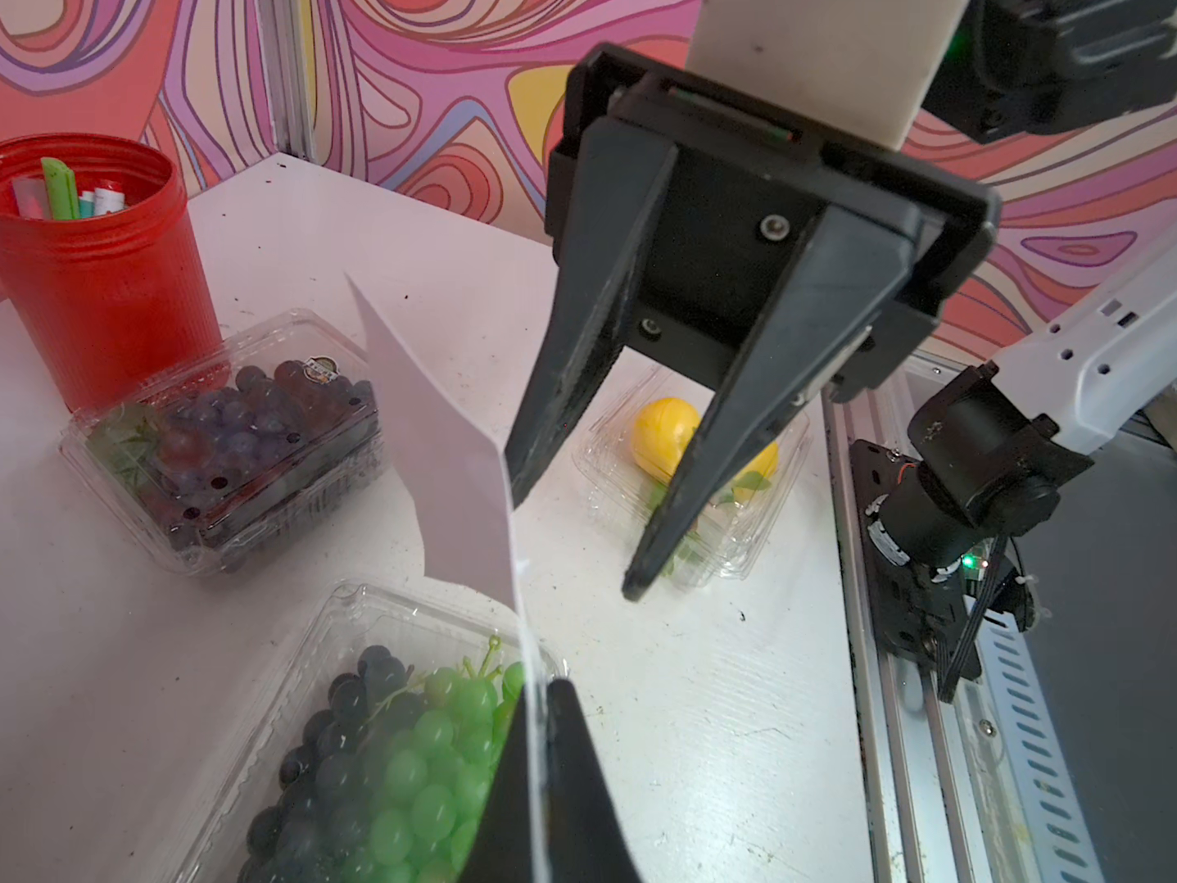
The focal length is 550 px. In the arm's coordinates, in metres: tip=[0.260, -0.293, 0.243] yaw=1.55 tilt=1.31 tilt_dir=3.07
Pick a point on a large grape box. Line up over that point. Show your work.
Large grape box: pixel (314, 815)
Spot straight below the gripper: below the picture
Gap right in the picture ≈ -0.063 m
Gap up in the picture ≈ 0.025 m
Picture right, in the arm's axes = (cos(yaw), sin(yaw)) = (cos(1.55), sin(1.55)) = (0.021, 1.000)
Picture up, in the arm's axes = (-sin(yaw), cos(yaw)) = (-1.000, 0.021)
Move = gap right · picture right + gap up · picture up = -0.063 · (0.021, 1.000) + 0.025 · (-1.000, 0.021) = (-0.026, -0.062) m
Goal = tip + move = (0.260, -0.293) + (-0.026, -0.062) = (0.234, -0.355) m
Length of the move = √((-0.026)² + (-0.062)²) = 0.067 m
Lined up before the move (within 0.02 m)? 0.067 ≥ 0.02, so no
